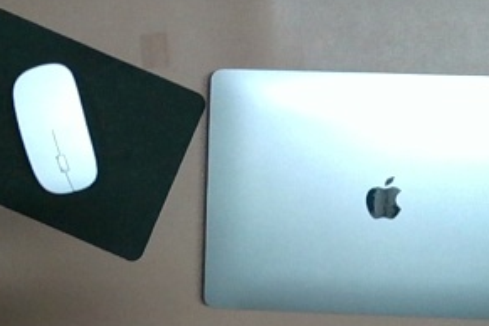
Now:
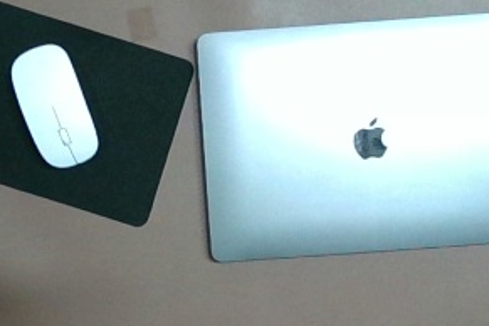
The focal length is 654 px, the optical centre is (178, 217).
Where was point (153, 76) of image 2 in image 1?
[162, 107]
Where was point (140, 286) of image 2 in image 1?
[127, 322]
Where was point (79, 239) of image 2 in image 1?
[69, 267]
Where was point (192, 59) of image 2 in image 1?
[204, 93]
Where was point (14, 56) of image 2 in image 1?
[18, 72]
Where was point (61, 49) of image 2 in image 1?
[67, 70]
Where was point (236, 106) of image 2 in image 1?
[245, 148]
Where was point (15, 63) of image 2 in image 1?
[19, 79]
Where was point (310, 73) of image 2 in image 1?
[328, 121]
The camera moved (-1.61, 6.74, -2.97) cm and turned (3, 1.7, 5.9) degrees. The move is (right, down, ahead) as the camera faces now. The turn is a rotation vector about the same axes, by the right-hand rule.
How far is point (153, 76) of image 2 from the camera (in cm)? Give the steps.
Same point in image 1: (162, 107)
Lens distortion: small
With the camera's turn undone = (162, 107) rotated by (-3, -1.7, -5.9) degrees = (133, 145)
Shift in y = 145 − 76 = 69 px
Pixels from centre = 145 − 217 = -72 px
Depth = (focal length × move down − pixels from centre × move ahead) / shift = (654 × 6.74 − (-72) × (-2.97)) / 69 = (4407.96 − 213.84) / 69 = 4194.12 / 69 = 60.8 cm
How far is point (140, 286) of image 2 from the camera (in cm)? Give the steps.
Same point in image 1: (127, 322)
Lens distortion: small
With the camera's turn undone = (127, 322) rotated by (-3, -1.7, -5.9) degrees = (120, 363)
Shift in y = 363 − 286 = 77 px
Pixels from centre = 363 − 217 = 146 px
Depth = (focal length × move down − pixels from centre × move ahead) / shift = (654 × 6.74 − 146 × (-2.97)) / 77 = (4407.96 − (-433.62)) / 77 = 4841.58 / 77 = 62.9 cm
